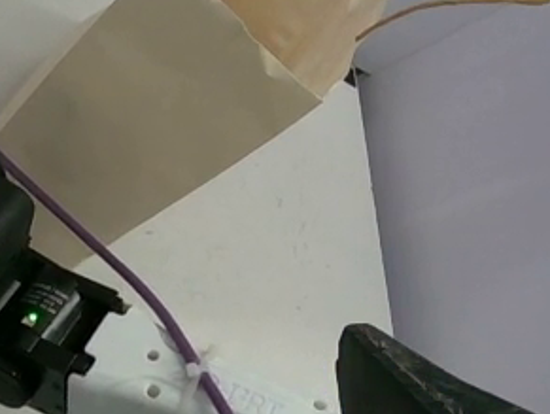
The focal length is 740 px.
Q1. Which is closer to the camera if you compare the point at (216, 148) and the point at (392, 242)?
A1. point at (216, 148)

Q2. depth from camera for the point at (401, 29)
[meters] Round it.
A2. 1.09

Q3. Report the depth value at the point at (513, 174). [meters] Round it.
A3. 0.99

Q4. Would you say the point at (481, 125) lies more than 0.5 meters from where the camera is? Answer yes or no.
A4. yes

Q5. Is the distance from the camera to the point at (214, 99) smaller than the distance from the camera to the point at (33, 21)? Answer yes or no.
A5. yes

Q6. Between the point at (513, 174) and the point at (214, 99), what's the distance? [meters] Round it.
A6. 0.66

